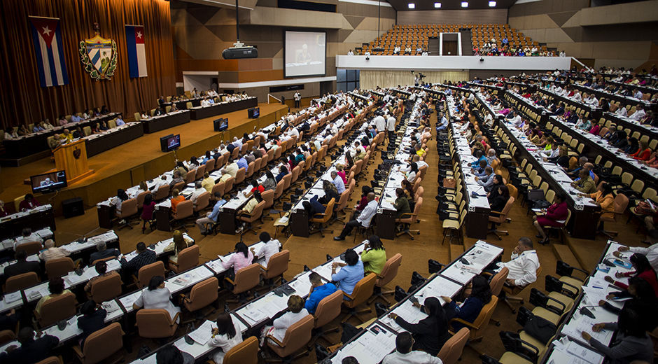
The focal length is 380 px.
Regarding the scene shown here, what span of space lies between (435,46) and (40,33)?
28.5m

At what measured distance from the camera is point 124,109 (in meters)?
21.1

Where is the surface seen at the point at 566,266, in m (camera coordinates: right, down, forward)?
(3.82, 1.36, 6.16)

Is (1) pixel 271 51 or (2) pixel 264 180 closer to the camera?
(2) pixel 264 180

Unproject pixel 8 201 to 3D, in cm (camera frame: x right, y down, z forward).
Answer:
(-887, 53, 1060)

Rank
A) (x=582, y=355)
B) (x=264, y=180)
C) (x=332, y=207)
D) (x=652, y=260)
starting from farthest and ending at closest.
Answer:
(x=264, y=180) → (x=332, y=207) → (x=652, y=260) → (x=582, y=355)

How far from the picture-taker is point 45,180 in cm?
1065

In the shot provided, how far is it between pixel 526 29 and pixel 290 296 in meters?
35.5

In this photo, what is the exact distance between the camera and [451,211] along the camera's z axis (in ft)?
29.6

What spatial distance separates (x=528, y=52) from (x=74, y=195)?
30886 mm

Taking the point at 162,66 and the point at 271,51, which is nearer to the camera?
the point at 162,66

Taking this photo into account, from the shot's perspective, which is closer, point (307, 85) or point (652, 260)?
point (652, 260)

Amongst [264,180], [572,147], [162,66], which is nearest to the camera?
[264,180]

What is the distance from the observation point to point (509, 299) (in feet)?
20.7

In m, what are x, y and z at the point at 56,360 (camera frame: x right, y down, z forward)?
(-3.02, 1.98, 4.25)

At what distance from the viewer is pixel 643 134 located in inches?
469

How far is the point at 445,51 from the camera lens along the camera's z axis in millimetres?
34250

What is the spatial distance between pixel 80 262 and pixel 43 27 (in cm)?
1415

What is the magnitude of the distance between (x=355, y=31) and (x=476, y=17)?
11852 mm

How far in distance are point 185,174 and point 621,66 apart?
94.6ft

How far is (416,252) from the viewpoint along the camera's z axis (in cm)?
814

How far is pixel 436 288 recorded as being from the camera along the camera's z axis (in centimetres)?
557

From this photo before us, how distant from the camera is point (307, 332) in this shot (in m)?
5.02
